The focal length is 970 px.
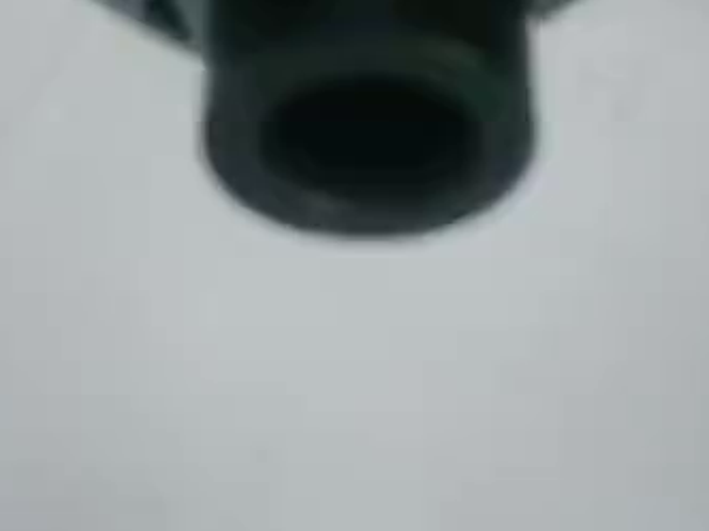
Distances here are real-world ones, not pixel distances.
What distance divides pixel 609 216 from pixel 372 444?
0.254 feet

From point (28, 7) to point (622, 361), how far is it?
15.9 cm

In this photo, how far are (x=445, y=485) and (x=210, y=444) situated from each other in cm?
5.8

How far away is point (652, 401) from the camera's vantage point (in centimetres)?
24.5

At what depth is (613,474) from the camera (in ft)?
0.820

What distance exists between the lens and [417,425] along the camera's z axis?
23.9 cm

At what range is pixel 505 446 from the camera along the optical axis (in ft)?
0.799

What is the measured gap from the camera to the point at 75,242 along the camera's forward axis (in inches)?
8.40

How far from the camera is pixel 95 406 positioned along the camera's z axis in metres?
0.225

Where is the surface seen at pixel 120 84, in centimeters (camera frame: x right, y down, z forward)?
(-5.1, -3.9, 20.4)

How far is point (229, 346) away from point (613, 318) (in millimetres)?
91

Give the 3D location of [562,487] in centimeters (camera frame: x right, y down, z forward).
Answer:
(5.0, 5.4, 24.9)

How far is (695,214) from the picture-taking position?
23.2 cm

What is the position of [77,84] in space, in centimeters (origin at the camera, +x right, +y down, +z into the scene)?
(-6.0, -3.9, 20.3)

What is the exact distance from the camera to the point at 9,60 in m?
0.199

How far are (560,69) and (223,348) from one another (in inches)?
3.91

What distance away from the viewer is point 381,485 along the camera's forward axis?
9.53 inches
